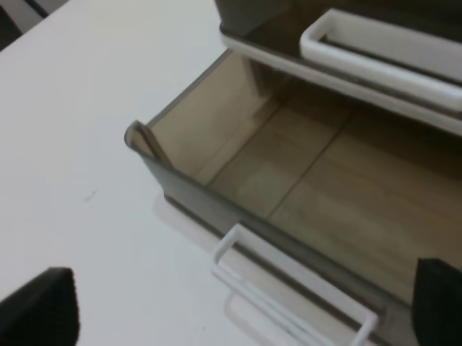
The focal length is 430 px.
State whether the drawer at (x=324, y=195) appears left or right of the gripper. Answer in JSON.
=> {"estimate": "right"}
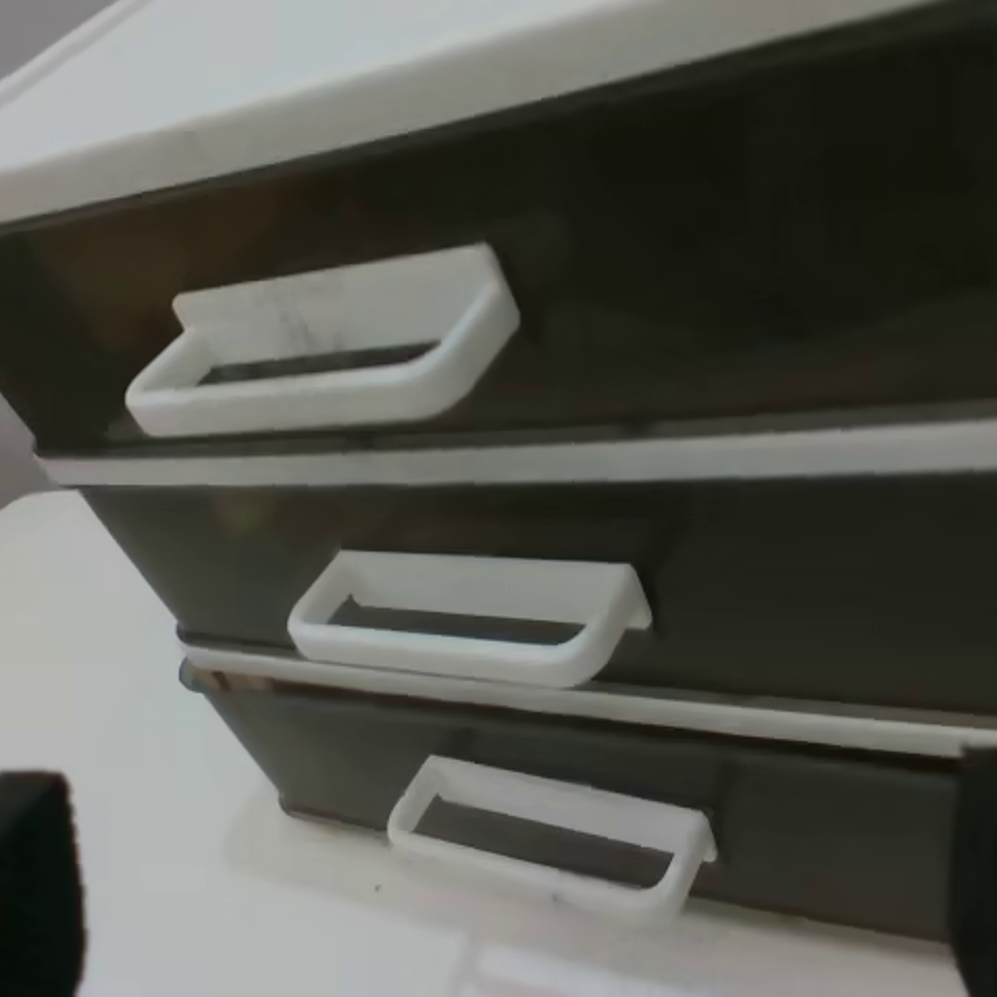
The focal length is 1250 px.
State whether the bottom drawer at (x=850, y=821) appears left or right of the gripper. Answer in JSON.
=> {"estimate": "right"}
